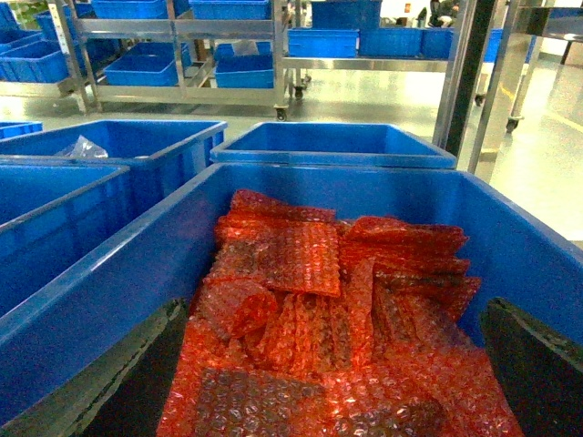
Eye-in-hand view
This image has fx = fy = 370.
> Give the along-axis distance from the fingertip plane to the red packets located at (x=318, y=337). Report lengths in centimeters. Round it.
14 centimeters.
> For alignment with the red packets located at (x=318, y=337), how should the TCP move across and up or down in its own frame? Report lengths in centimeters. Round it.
Right: 1 centimeter, down: 16 centimeters.
